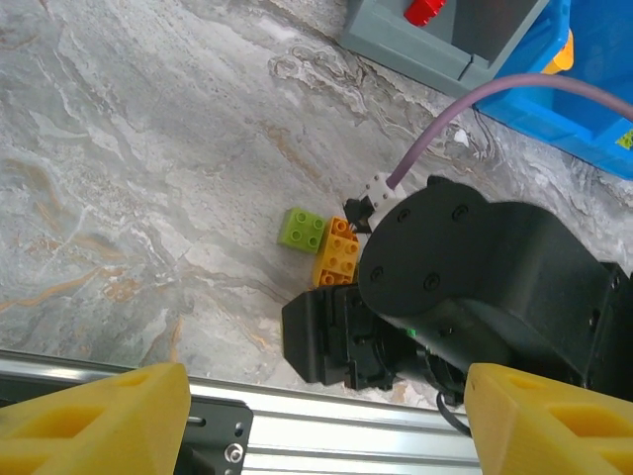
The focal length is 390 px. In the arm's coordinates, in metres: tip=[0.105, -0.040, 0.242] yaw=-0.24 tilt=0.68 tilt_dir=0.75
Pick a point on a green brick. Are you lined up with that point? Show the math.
Green brick: at (304, 227)
Going straight down, the gripper lands at: (206, 312)
Gap right in the image ≈ 0.076 m
Gap up in the image ≈ 0.070 m
Image right, in the arm's axes = (cos(yaw), sin(yaw)) = (cos(-0.24), sin(-0.24)) = (0.971, -0.238)
Image up, in the arm's axes = (-sin(yaw), cos(yaw)) = (0.238, 0.971)
Move = gap right · image right + gap up · image up = 0.076 · (0.971, -0.238) + 0.070 · (0.238, 0.971) = (0.090, 0.050) m
Target = tip + move = (0.105, -0.040) + (0.090, 0.050) = (0.195, 0.010) m
Distance to move = √(0.090² + 0.050²) = 0.103 m
Lined up (within 0.02 m)? 0.103 ≥ 0.02, so no
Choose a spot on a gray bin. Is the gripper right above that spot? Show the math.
Gray bin: at (456, 53)
Going straight down, the gripper lands at: (206, 312)
Gap right in the image ≈ 0.210 m
Gap up in the image ≈ 0.235 m
Image right, in the arm's axes = (cos(yaw), sin(yaw)) = (cos(-0.24), sin(-0.24)) = (0.971, -0.238)
Image up, in the arm's axes = (-sin(yaw), cos(yaw)) = (0.238, 0.971)
Move = gap right · image right + gap up · image up = 0.210 · (0.971, -0.238) + 0.235 · (0.238, 0.971) = (0.260, 0.178) m
Target = tip + move = (0.105, -0.040) + (0.260, 0.178) = (0.365, 0.138) m
Distance to move = √(0.260² + 0.178²) = 0.315 m
Lined up (within 0.02 m)? 0.315 ≥ 0.02, so no
